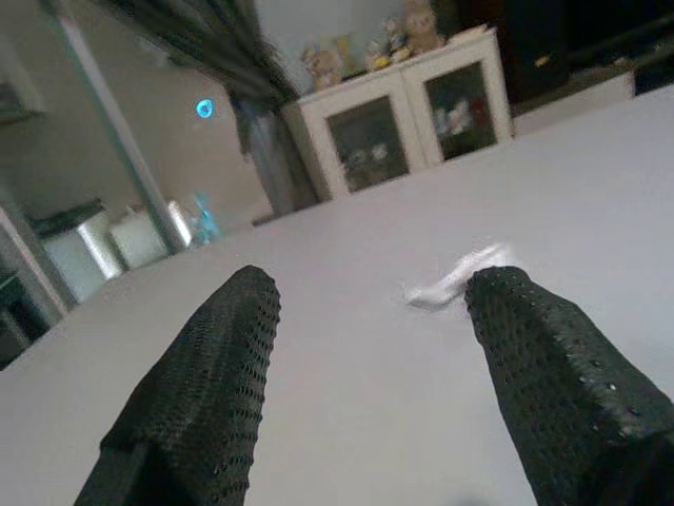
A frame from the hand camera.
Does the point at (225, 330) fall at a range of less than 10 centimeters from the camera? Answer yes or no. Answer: yes
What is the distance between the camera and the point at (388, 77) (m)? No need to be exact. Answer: 1.16 meters
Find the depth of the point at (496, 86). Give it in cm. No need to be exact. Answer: 125 centimeters
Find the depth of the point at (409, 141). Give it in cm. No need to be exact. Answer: 123 centimeters
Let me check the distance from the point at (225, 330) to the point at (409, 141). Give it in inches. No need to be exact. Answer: 48 inches
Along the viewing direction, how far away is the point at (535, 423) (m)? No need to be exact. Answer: 0.07 meters
